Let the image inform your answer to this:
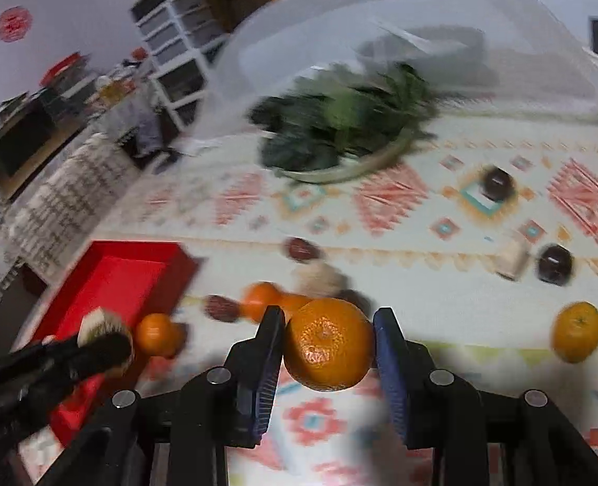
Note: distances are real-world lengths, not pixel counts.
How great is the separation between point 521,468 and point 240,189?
0.393m

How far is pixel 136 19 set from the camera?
118.5 cm

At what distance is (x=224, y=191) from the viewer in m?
0.413

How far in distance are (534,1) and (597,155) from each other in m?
0.199

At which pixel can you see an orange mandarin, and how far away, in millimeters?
(327, 343), 105 millimeters

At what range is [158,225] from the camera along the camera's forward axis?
0.427 meters

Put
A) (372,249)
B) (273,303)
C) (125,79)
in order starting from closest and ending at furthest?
(273,303) < (372,249) < (125,79)

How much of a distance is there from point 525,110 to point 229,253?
0.365m

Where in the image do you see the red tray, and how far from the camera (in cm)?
(121,273), 37.4 cm

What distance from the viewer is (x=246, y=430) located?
6.7 centimetres

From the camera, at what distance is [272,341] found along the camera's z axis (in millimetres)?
96

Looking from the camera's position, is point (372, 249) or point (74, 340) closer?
point (74, 340)

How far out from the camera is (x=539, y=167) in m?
0.230

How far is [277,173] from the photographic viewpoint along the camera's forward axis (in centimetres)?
38.8

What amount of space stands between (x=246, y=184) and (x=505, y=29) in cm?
38.7

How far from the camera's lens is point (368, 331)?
0.359 ft

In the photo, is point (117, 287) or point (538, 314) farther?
point (117, 287)

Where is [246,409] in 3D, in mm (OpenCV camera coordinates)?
(-14, 41, 71)

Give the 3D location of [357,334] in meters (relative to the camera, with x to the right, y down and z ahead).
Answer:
(0.020, 0.032, 0.107)

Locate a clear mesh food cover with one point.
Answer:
[409, 27]
